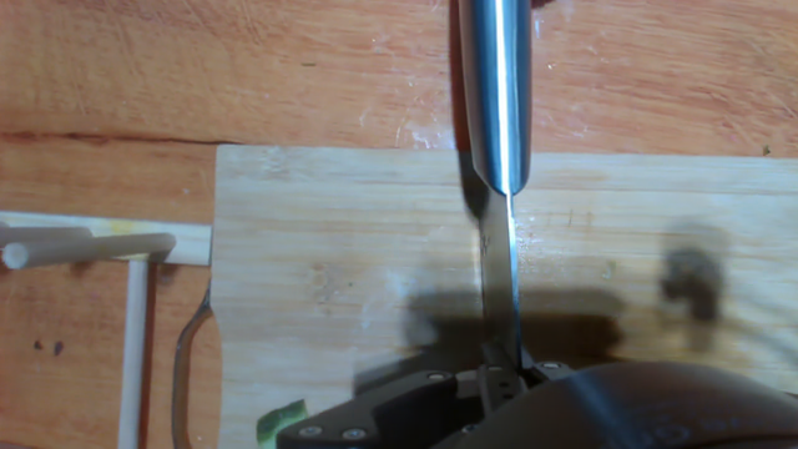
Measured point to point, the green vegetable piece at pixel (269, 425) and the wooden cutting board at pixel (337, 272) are 8 centimeters apart.
